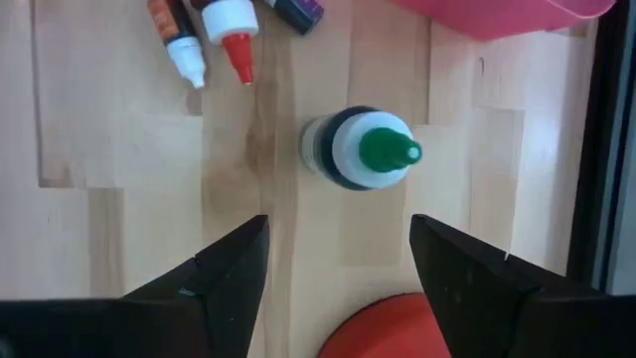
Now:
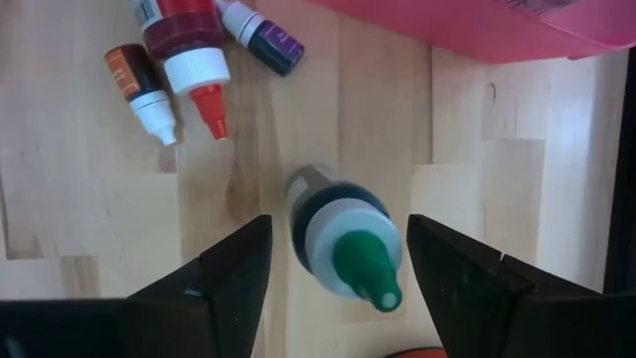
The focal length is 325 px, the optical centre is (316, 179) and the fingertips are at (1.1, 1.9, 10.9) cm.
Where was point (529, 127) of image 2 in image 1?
[511, 98]
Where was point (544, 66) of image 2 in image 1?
[526, 43]
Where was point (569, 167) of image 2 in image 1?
[544, 136]
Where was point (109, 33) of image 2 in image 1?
out of view
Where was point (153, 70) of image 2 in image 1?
[189, 18]
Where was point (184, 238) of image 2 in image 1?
[204, 178]
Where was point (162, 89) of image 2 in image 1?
[196, 36]
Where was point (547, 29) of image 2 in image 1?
out of view
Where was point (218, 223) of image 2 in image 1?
[236, 167]
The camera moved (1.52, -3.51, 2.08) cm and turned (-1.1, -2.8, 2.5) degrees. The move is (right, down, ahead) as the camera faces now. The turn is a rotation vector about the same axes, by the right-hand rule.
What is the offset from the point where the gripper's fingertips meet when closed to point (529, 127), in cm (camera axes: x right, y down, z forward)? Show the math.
Match in image 1: (511, 98)
Lens distortion: small
With the camera's turn undone = (511, 98) rotated by (1.1, 2.8, -2.5) degrees = (530, 80)
Parallax in y = 80 - 127 = -47 px
Pixels from centre = 80 - 179 = -99 px
Depth = (focal length × move down - pixels from centre × move ahead) / parallax = (325 × (-3.51) - (-99) × 2.08) / (-47) = (-1140.75 - (-205.92)) / (-47) = -934.83 / (-47) = 19.9 cm
Right of the camera ≈ 13.2 cm
Down from the camera ≈ -3.2 cm
Offset = (right, down, depth) - fingertips = (13.2, -3.2, 19.9) - (1.1, 1.9, 10.9) = (12.1, -5.1, 9.0) cm
Between the fingers? no
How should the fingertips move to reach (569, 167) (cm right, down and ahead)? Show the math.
Match in image 1: (544, 136)
Lens distortion: small
With the camera's turn undone = (544, 136) rotated by (1.1, 2.8, -2.5) degrees = (567, 117)
Parallax in y = 117 - 167 = -50 px
Pixels from centre = 117 - 179 = -62 px
Depth = (focal length × move down - pixels from centre × move ahead) / parallax = (325 × (-3.51) - (-62) × 2.08) / (-50) = (-1140.75 - (-128.96)) / (-50) = -1011.79 / (-50) = 20.2 cm
Right of the camera ≈ 16.0 cm
Down from the camera ≈ -0.7 cm
Offset = (right, down, depth) - fingertips = (16.0, -0.7, 20.2) - (1.1, 1.9, 10.9) = (14.9, -2.6, 9.3) cm
Between the fingers? no
